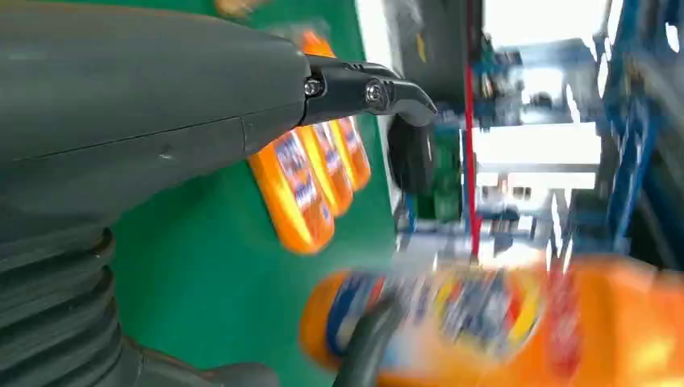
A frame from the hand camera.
From the lens, the surface at 432,89 is about 1.04m away.
